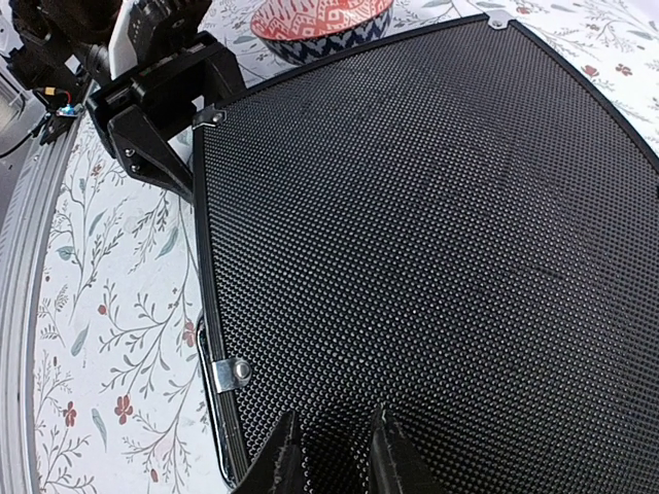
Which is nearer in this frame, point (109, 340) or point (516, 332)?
point (516, 332)

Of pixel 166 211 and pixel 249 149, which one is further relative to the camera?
pixel 166 211

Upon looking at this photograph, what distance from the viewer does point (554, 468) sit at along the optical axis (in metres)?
0.072

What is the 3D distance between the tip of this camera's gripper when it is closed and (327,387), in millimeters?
12

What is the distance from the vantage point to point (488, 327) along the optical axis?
9.7 centimetres

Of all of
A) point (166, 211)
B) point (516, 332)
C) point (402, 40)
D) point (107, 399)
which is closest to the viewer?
point (516, 332)

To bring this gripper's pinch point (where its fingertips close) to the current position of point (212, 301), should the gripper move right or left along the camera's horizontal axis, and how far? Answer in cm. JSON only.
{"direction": "left", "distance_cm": 4.5}

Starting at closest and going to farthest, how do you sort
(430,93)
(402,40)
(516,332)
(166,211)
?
(516,332) → (430,93) → (402,40) → (166,211)

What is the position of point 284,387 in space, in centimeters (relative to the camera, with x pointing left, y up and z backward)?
(1.5, -4.5, -10.3)

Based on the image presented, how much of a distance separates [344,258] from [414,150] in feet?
0.171

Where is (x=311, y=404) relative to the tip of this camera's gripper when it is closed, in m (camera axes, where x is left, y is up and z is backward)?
(0.007, 0.004, -0.006)

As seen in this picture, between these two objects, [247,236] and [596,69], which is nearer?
[247,236]

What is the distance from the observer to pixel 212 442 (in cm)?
16.1

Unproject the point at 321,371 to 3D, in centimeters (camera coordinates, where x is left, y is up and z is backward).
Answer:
(0.3, -3.9, -10.3)

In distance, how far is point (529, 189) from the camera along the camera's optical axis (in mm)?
113

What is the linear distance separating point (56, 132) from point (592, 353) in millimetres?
586

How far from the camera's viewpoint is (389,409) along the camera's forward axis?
9.3 cm

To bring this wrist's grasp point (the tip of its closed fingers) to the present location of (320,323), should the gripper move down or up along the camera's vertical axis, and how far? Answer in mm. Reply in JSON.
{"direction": "up", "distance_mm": 27}

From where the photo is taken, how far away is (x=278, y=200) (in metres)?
0.137

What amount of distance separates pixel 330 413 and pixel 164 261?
173 millimetres

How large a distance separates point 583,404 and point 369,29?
23.7cm

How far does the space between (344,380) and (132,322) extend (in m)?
0.175

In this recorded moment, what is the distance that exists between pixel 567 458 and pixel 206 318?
0.128 meters

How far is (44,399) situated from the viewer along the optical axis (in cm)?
19.9

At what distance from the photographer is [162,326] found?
0.655ft

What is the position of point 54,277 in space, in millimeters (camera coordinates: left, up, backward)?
(256, -30, -253)

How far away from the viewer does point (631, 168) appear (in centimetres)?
10.5
